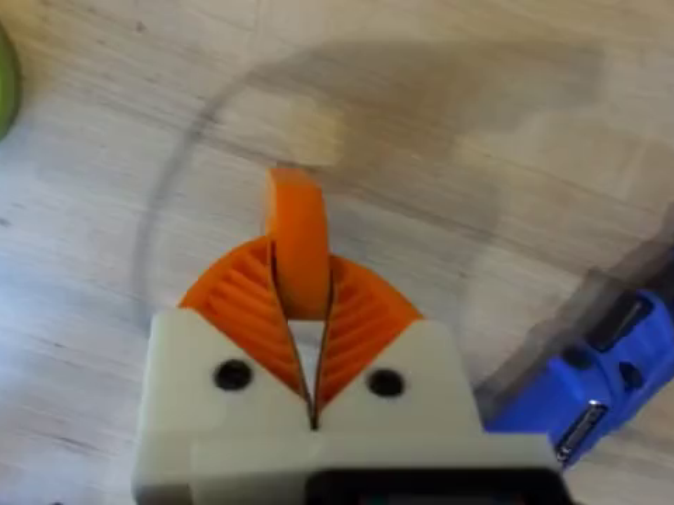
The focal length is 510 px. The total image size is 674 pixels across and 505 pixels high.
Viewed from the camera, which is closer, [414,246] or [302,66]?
[302,66]

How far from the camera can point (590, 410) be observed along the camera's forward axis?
0.28 meters

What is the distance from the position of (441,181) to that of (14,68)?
0.22 metres

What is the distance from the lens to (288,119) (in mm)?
258

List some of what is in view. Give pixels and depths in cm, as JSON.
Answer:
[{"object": "blue screwdriver", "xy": [636, 349], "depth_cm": 27.2}]

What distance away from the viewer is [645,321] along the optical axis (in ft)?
0.89

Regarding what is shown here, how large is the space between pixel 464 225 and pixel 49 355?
246mm

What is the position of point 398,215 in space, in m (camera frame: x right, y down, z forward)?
(0.032, -0.020, 0.278)

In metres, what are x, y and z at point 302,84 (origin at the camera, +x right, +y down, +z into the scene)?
(-0.017, -0.084, 0.254)

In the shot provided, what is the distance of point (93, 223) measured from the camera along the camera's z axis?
267 millimetres

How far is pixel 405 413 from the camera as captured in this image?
0.13m

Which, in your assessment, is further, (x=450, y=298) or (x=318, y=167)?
(x=450, y=298)

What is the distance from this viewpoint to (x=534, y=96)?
0.866ft

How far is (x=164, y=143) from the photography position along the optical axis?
25.7 centimetres

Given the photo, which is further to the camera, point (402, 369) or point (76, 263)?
point (76, 263)

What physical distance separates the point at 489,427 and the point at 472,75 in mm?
198

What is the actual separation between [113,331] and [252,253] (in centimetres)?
14.5

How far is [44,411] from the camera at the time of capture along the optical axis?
298 mm
